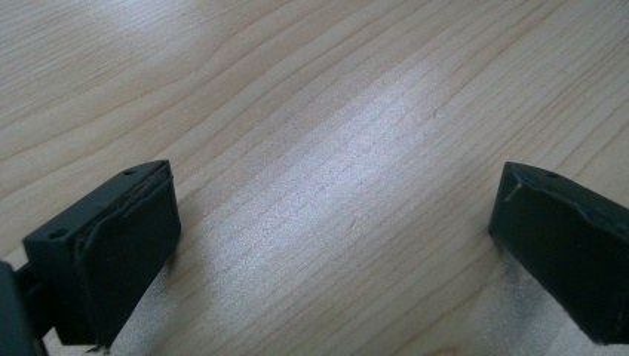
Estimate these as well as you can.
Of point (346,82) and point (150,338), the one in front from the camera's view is point (150,338).
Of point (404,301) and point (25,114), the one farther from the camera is point (25,114).
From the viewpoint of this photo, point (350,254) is 95 mm away.
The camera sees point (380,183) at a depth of 104 mm.
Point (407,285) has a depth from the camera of 92 mm.
